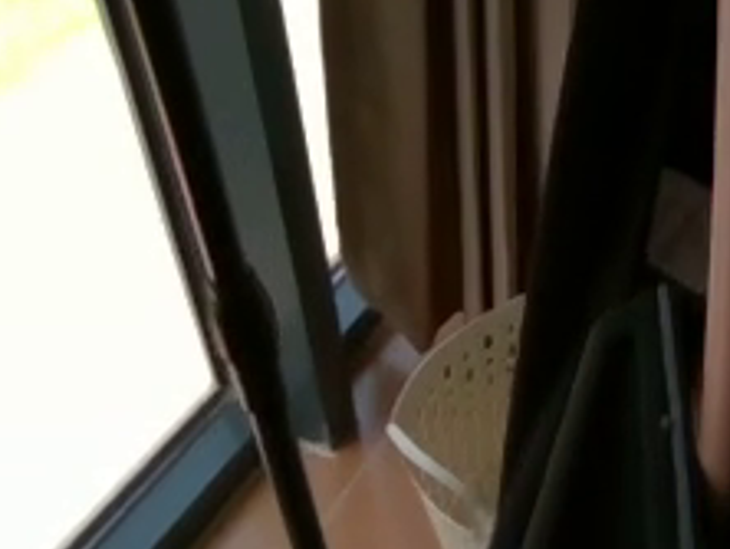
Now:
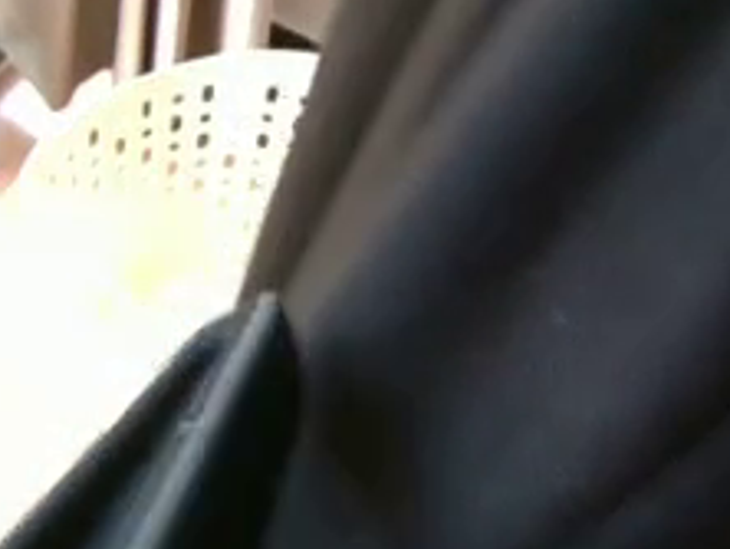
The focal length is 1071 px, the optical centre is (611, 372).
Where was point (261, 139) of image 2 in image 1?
hidden
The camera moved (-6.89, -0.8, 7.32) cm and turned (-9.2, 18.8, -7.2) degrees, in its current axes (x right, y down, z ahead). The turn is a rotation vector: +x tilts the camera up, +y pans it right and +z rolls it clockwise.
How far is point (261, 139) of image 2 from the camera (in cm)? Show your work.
Same point in image 1: hidden, so can't triangulate
Depth by eye ≈ 122.5 cm
